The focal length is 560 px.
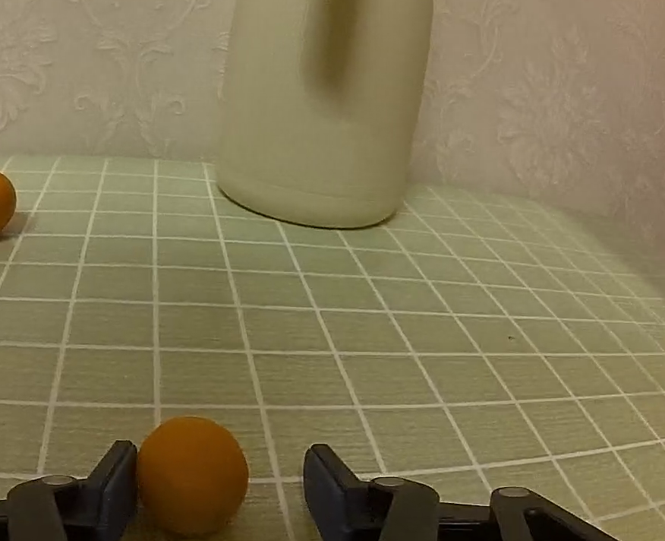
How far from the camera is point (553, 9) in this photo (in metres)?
0.484

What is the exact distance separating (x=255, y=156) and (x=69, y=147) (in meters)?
0.185

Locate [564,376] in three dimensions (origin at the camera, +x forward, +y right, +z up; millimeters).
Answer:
(272, 121, -51)

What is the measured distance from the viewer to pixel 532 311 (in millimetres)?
329

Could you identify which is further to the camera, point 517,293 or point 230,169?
point 230,169

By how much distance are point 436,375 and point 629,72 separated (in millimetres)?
484

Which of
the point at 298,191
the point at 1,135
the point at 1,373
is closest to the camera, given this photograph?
the point at 1,373

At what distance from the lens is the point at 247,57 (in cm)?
33.5

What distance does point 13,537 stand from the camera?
0.216ft

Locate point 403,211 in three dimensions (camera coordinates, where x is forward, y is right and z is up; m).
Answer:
(0.431, 0.055, 0.045)

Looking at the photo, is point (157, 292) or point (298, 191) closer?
point (157, 292)

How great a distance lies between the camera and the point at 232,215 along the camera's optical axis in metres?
0.358

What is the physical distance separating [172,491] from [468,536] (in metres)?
0.067

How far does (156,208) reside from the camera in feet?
1.142

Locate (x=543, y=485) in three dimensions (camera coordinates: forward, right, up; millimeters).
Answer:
(199, 85, -79)

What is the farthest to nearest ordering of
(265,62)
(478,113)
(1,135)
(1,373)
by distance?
(478,113), (1,135), (265,62), (1,373)

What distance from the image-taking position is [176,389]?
8.02 inches

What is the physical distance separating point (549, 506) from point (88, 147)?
1.451 ft

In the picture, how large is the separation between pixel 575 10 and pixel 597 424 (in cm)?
42.9

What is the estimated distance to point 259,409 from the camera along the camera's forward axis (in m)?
0.205

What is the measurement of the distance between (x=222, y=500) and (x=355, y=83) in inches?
10.25

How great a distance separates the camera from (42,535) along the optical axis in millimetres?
67

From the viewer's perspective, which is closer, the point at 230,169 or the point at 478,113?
the point at 230,169
